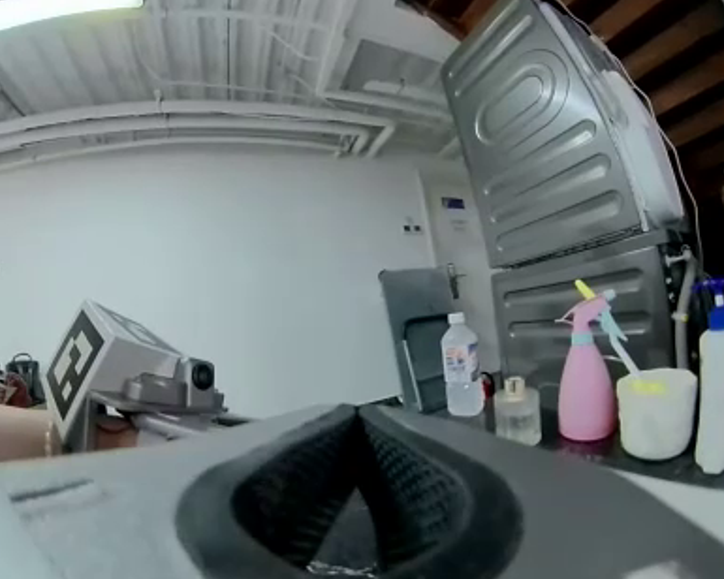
the spot at (145, 119) observed depth:
1.50 m
the spot at (448, 183) observed depth:
2.83 m
the spot at (508, 350) observed depth:
0.84 m
the spot at (388, 322) observed depth:
2.11 m
the spot at (380, 211) observed depth:
2.45 m
